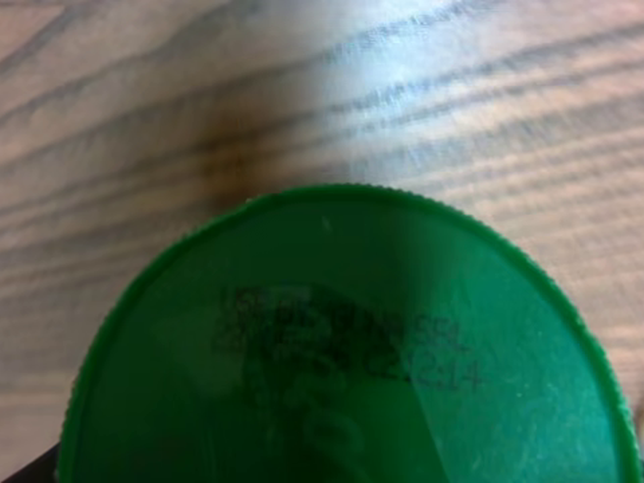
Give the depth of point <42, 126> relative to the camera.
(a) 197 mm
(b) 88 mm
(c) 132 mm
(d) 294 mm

(c) 132 mm

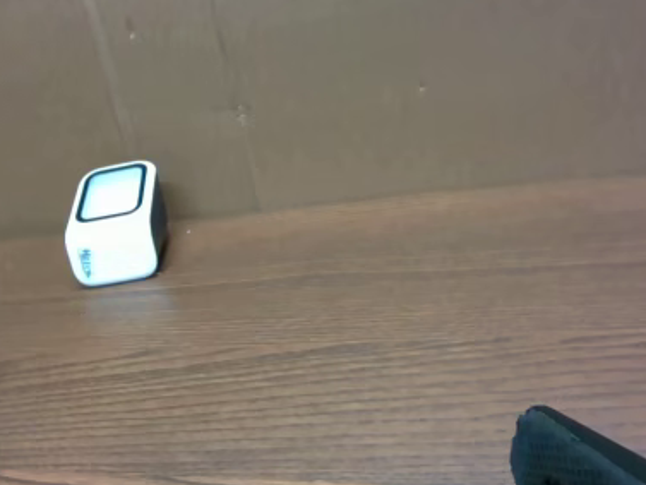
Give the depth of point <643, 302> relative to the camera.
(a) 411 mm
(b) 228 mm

(a) 411 mm

